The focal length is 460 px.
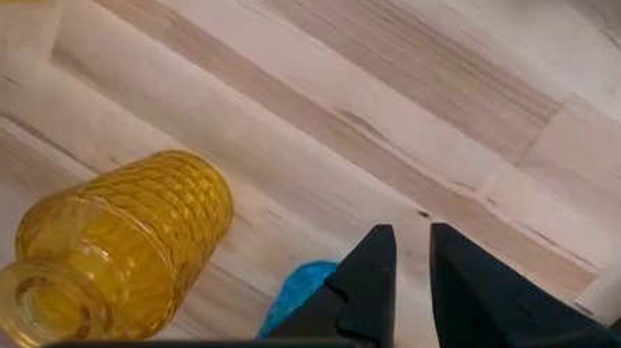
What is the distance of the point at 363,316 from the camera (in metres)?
0.06

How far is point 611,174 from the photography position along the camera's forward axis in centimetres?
20.2

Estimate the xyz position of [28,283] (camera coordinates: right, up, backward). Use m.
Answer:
(-0.102, -0.040, -0.181)

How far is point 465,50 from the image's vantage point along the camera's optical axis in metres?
0.20

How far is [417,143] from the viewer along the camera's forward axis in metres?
0.22

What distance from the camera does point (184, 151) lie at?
258 mm

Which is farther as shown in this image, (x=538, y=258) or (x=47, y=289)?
(x=538, y=258)

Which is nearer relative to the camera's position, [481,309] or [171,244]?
[481,309]

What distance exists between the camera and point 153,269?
192 mm

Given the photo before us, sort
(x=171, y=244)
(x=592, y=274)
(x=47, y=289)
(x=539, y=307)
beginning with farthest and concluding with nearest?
(x=592, y=274)
(x=171, y=244)
(x=47, y=289)
(x=539, y=307)

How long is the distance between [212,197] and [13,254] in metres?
0.17

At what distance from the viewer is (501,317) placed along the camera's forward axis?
0.06m

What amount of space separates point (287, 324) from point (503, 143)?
0.588 ft

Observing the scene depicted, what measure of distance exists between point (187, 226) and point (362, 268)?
0.485 ft

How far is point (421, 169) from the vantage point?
22.6cm

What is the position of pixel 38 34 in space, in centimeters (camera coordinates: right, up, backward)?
(-13.9, 7.2, -25.3)

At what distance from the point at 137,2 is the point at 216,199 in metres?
0.10

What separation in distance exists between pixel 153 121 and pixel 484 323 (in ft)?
0.74

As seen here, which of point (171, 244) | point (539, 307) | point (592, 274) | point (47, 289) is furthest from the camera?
point (592, 274)

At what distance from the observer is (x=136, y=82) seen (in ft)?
0.82

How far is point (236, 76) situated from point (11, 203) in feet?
0.57

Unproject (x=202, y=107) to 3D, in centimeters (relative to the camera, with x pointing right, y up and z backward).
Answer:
(-5.5, 3.4, -24.5)
